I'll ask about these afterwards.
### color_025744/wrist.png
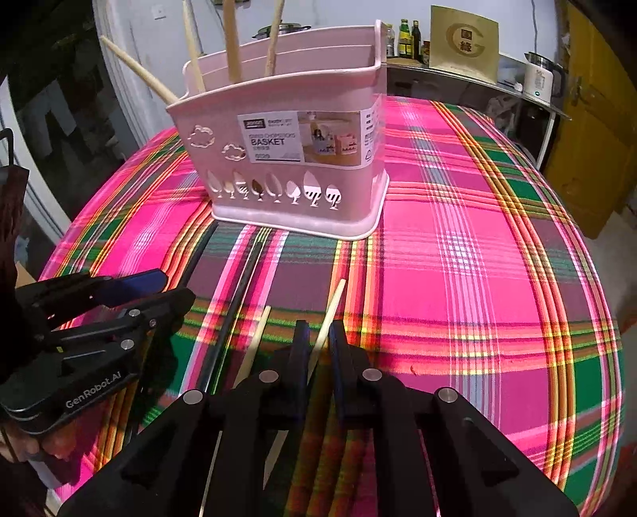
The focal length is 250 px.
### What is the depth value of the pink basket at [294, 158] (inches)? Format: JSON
{"estimate_in": 5.2}

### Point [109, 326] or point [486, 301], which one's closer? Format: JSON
{"estimate": "point [109, 326]"}

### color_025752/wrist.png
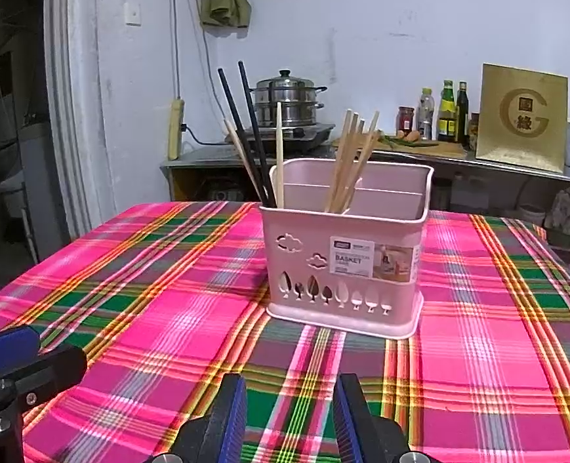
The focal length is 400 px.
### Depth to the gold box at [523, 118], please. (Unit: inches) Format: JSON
{"estimate_in": 41.0}

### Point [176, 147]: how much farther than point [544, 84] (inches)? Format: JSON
{"estimate_in": 20.3}

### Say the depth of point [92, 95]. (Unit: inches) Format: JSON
{"estimate_in": 45.9}

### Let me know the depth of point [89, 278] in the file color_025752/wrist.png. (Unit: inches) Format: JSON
{"estimate_in": 19.3}

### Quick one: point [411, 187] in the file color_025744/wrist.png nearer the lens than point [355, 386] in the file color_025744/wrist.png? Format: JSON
{"estimate": false}

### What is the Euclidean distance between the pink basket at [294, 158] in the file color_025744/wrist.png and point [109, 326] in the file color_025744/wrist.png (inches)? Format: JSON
{"estimate_in": 5.3}

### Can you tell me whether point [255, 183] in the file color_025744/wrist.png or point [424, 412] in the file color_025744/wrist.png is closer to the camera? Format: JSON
{"estimate": "point [424, 412] in the file color_025744/wrist.png"}

